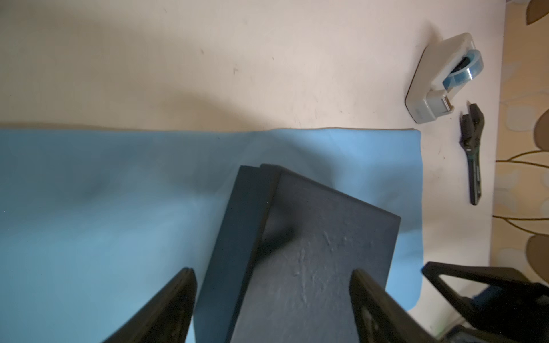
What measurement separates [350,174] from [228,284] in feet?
0.602

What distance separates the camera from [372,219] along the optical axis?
150 millimetres

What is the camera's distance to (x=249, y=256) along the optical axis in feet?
0.348

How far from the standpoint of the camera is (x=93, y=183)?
0.127 meters

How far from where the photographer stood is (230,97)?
0.167 m

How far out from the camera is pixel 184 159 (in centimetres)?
15.2

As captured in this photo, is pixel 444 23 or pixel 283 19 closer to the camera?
pixel 283 19

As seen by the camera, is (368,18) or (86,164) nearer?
(86,164)

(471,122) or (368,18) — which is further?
(471,122)

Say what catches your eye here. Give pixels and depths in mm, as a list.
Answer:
- whole white tape dispenser (430, 86): 267 mm

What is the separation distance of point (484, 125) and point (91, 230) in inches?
27.22

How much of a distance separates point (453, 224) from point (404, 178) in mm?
206

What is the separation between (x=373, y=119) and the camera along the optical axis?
25.5 centimetres

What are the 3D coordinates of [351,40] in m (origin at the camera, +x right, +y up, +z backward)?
(0.094, 0.147, -0.230)

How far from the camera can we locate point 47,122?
116 millimetres

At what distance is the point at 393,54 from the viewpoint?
0.269 metres

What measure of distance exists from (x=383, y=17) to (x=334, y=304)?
1.057ft

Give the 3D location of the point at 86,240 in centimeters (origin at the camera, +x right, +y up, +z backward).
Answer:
(-12.5, -4.3, -12.7)
